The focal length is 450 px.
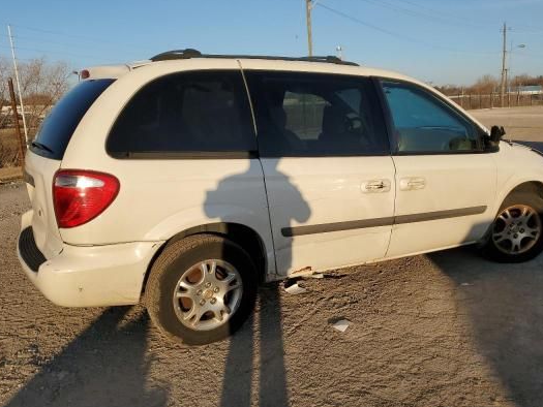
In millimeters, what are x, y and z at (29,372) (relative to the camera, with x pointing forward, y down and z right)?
(2823, 1083, -1550)

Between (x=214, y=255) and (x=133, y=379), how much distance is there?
0.92m

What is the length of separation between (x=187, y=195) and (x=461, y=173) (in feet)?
7.81

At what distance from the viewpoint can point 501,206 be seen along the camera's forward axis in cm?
418

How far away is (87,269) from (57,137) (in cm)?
91

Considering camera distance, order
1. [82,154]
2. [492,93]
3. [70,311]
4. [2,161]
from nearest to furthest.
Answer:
1. [82,154]
2. [70,311]
3. [2,161]
4. [492,93]

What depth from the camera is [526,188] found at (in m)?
4.32

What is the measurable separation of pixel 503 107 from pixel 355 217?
59604 millimetres

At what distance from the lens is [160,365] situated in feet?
9.54

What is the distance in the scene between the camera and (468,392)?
257 centimetres

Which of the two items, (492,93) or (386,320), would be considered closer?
(386,320)

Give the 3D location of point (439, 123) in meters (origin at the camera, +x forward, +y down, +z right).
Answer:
(3.89, -0.70, 1.46)

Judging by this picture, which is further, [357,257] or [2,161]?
[2,161]

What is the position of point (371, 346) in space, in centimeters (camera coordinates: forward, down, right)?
(307, 99, 69)

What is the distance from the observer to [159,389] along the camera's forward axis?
2662mm

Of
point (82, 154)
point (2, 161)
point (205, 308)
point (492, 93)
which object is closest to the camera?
point (82, 154)

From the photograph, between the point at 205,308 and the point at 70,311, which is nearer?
the point at 205,308

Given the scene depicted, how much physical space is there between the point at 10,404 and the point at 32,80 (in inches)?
610

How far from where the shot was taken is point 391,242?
12.1ft

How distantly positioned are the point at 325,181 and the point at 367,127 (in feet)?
2.12

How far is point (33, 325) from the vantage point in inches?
135

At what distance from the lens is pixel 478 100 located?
186ft

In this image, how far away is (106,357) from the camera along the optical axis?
9.83 feet
